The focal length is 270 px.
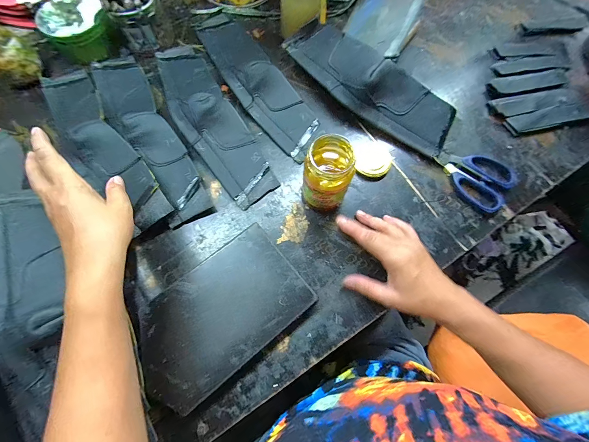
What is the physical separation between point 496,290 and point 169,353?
4.093 ft

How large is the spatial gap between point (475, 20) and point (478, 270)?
3.058 feet

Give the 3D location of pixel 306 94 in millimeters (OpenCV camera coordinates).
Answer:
(20, -212, 451)

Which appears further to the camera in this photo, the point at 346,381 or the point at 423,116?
the point at 423,116

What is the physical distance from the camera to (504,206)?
0.396 m

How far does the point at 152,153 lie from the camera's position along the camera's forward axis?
397 mm

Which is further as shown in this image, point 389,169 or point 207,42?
point 207,42

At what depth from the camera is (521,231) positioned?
113.6 centimetres

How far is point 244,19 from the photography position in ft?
1.640

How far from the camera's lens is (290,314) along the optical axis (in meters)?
0.328

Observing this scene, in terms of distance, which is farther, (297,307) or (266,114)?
(266,114)

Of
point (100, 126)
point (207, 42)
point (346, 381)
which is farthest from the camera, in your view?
point (207, 42)

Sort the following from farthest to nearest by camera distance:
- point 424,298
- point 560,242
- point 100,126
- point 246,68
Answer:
point 560,242 > point 246,68 > point 100,126 > point 424,298

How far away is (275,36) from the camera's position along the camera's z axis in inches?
19.33

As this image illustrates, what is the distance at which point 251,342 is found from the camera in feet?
1.049

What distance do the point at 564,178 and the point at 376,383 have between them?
16.48 inches

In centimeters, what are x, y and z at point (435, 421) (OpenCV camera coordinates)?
(11.0, 15.7, 21.1)

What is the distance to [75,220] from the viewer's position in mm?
253

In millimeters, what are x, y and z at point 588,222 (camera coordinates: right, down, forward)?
(663, 4, 608)

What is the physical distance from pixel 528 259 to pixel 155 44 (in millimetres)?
1458

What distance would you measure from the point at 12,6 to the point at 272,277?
0.601m

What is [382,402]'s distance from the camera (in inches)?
10.28

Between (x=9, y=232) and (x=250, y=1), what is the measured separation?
0.525 metres
